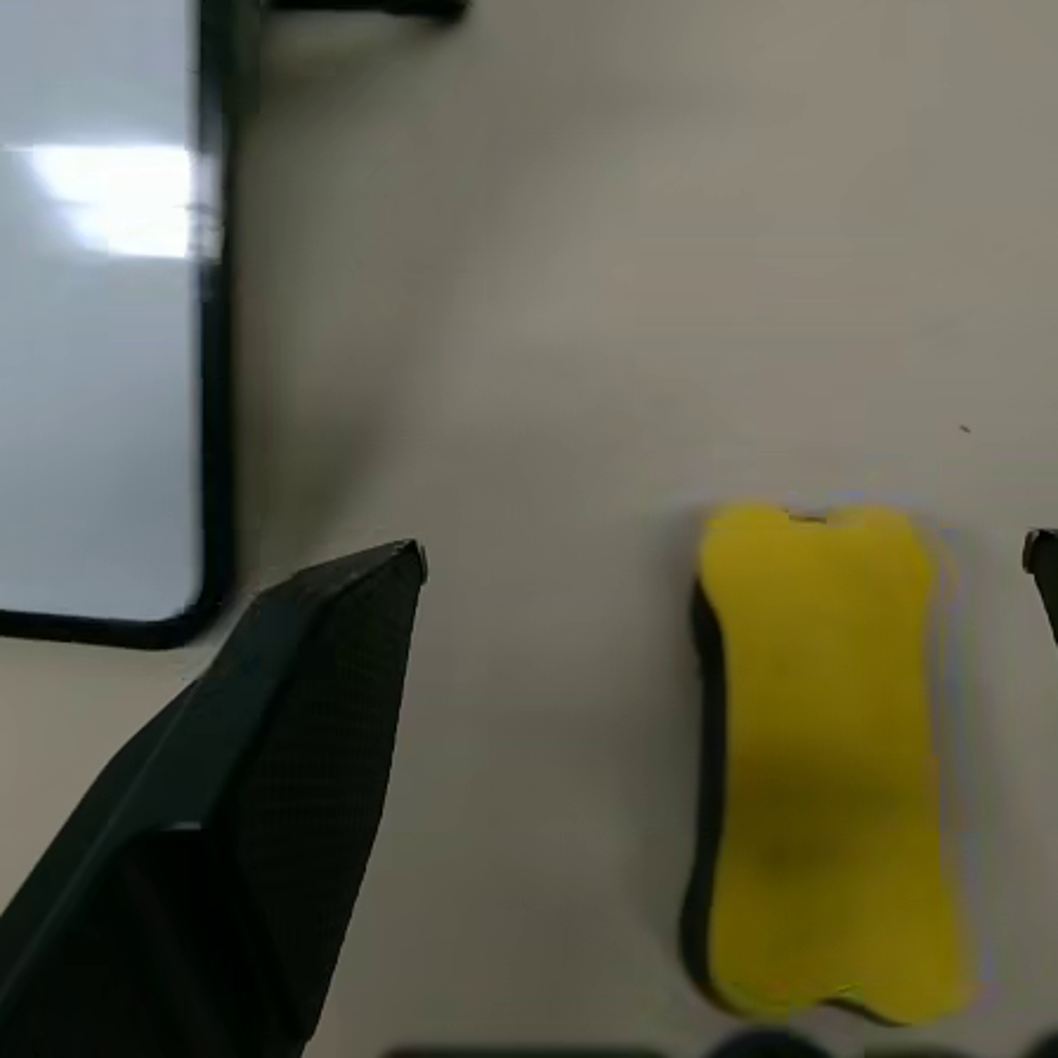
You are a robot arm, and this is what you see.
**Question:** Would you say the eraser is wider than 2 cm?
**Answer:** yep

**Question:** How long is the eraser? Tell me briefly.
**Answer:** around 7.5 cm

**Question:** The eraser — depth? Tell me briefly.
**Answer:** Roughly 13.9 cm.

